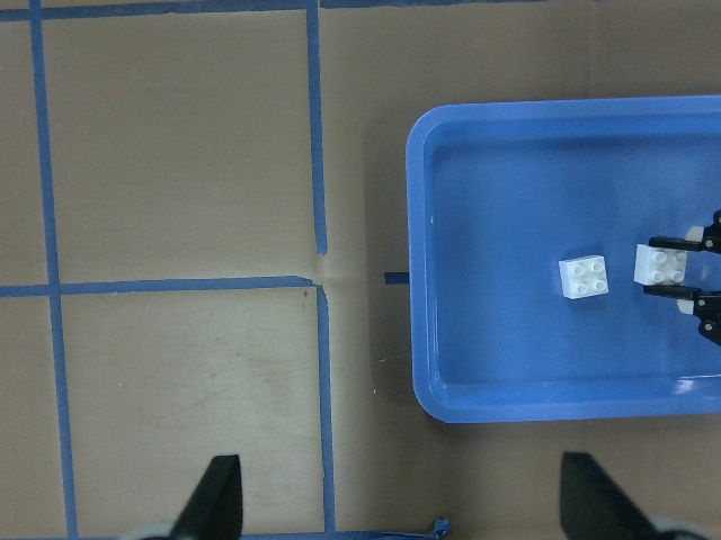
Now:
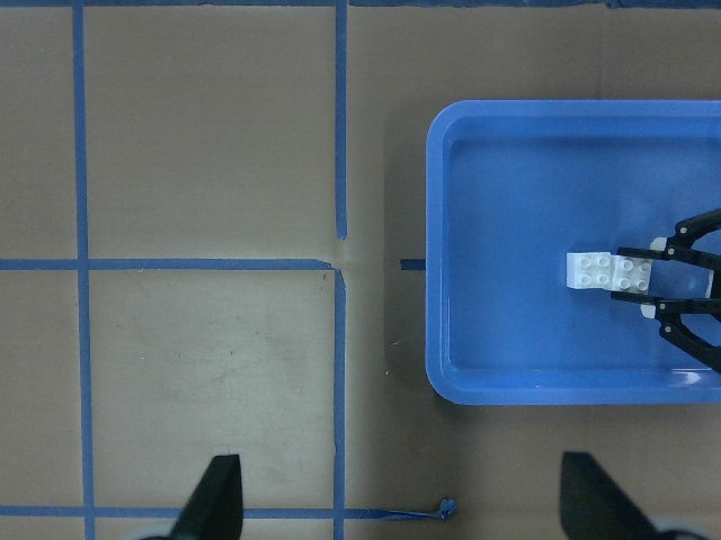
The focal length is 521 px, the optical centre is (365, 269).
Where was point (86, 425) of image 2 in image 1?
[66, 455]
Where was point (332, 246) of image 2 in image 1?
[313, 262]
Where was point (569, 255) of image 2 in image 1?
[561, 264]
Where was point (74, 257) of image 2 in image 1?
[45, 282]
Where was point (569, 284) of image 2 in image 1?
[565, 293]
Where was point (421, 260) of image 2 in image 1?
[405, 273]
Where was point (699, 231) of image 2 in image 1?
moved
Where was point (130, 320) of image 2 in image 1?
[106, 345]
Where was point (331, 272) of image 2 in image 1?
[313, 289]
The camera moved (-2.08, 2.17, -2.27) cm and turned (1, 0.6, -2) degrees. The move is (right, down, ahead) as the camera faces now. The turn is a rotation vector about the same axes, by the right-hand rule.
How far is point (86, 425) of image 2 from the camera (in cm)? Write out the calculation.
Match in image 1: (66, 455)
Lens distortion: small
Without the rotation = (66, 455) rotated by (-1, -0.6, 2) degrees = (50, 456)
Disparity in x = 50 − 86 = -36 px
Pixels from centre = 50 − 365 = -315 px
Depth = (focal length × move right − pixels from centre × move ahead) ÷ disparity = (521 × (-2.08) − (-315) × (-2.27)) ÷ (-36) = (-1083.68 − 715.05) ÷ (-36) = -1798.73 ÷ (-36) = 50.0 cm
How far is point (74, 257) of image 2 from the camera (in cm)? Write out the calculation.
Match in image 1: (45, 282)
Lens distortion: small
Without the rotation = (45, 282) rotated by (-1, -0.6, 2) degrees = (37, 280)
Disparity in x = 37 − 74 = -37 px
Pixels from centre = 37 − 365 = -328 px
Depth = (focal length × move right − pixels from centre × move ahead) ÷ disparity = (521 × (-2.08) − (-328) × (-2.27)) ÷ (-37) = (-1083.68 − 744.56) ÷ (-37) = -1828.24 ÷ (-37) = 49.4 cm
